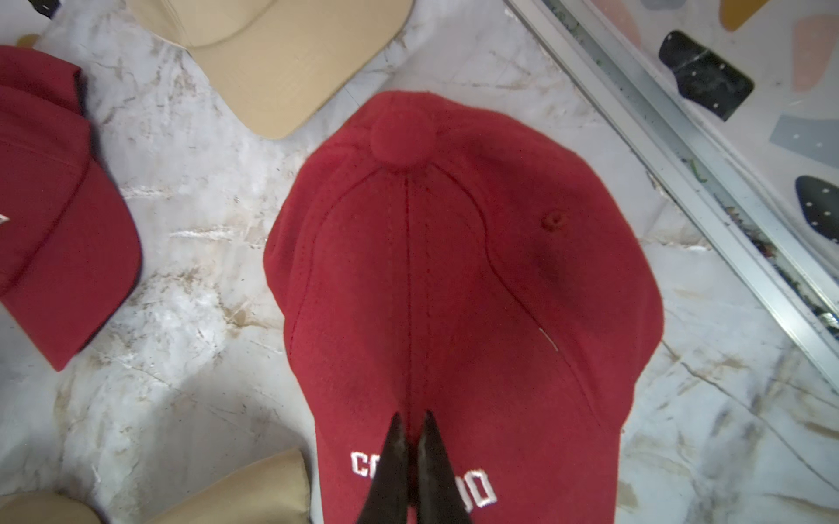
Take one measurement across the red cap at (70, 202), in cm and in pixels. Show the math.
Actual span ~ 24.8 cm
Opposite edges: (70, 63), (70, 358)
Apparent span = 358 - 63 = 295 px
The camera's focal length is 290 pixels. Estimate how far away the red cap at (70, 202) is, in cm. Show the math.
Distance from the camera = focal length * actual span / apparent span = 290 * 24.8 / 295 = 24.4 cm
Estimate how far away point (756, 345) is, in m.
0.144
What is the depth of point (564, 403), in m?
0.106
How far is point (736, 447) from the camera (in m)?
0.145
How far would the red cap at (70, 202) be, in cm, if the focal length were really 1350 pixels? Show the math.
Distance from the camera = focal length * actual span / apparent span = 1350 * 24.8 / 295 = 113.5 cm
